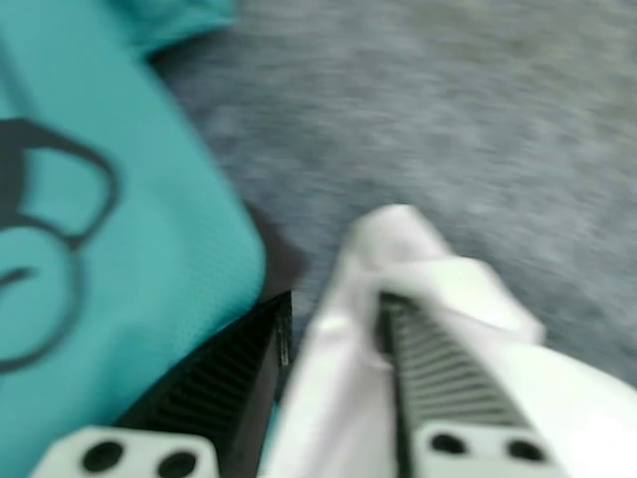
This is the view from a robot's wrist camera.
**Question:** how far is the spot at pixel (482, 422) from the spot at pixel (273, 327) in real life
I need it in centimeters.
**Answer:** The distance is about 5.3 cm.

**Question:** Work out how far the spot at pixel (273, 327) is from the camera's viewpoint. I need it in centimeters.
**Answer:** Depth: 11.5 cm.

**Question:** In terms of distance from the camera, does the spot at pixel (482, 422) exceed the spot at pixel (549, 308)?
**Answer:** No.

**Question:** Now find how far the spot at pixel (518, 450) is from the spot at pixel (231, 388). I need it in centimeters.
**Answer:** Approximately 5.4 cm.

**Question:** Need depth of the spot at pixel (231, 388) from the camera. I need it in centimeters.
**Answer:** Somewhere near 9.4 cm.

